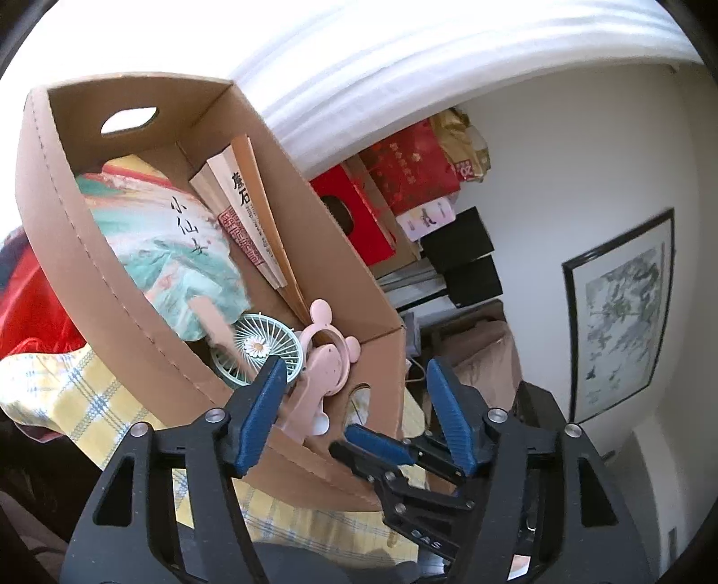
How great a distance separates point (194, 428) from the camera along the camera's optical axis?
6.4 cm

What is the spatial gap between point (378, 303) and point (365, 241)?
14.94 inches

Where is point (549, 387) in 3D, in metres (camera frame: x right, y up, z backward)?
(1.340, -0.655, -1.467)

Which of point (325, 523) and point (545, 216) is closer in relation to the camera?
point (325, 523)

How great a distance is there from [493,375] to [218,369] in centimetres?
123.9

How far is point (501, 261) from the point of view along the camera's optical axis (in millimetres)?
1130

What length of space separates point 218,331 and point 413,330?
1109 mm

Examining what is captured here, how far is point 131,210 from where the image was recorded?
0.169 metres

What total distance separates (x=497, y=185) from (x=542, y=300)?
656 mm

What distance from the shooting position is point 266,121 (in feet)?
0.863

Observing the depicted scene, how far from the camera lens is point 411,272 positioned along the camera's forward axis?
1.256 meters

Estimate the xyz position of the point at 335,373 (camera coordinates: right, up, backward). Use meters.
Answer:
(-0.021, -0.092, -0.306)

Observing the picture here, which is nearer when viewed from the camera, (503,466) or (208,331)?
(503,466)

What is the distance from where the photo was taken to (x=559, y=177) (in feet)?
2.829

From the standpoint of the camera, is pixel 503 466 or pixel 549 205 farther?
pixel 549 205

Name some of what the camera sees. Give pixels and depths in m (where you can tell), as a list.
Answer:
- box (112, 287)
- hand fan (175, 242): 0.203 m

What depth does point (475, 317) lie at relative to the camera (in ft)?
4.153

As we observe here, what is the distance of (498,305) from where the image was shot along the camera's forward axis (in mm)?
1243
